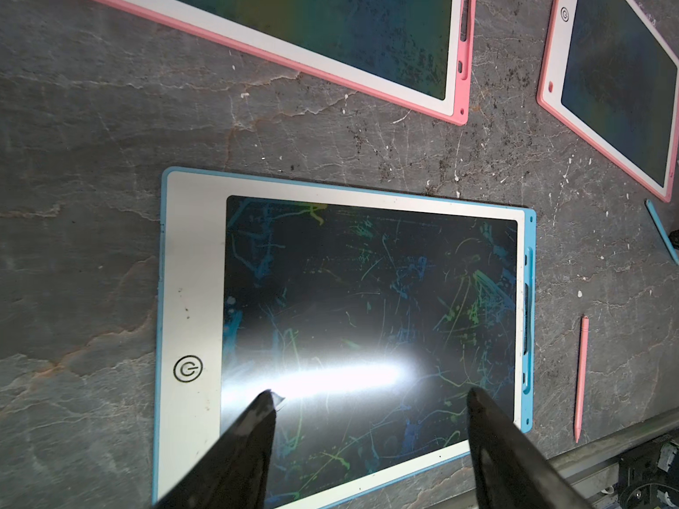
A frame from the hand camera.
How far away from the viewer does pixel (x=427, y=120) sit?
About 21.6 centimeters

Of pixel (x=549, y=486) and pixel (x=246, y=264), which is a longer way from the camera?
Pixel (x=246, y=264)

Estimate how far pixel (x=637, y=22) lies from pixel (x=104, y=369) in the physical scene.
About 59.3 centimeters

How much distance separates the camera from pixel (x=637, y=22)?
About 31.5 centimeters

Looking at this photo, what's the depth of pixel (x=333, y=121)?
About 19.1 centimeters

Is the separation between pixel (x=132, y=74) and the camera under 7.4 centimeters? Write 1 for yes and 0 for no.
0

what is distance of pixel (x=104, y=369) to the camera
About 15.5 centimeters

